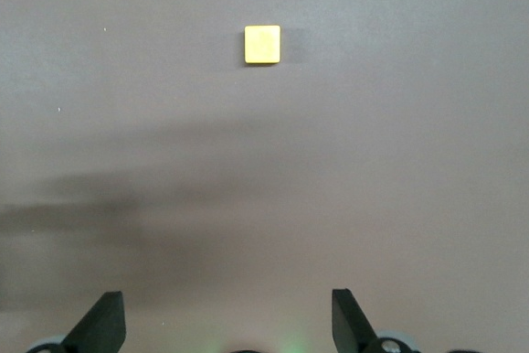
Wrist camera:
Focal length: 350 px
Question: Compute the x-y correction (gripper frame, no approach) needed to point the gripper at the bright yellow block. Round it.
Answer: Right: 1 inch, up: 8 inches

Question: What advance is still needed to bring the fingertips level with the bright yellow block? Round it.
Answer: 14 inches

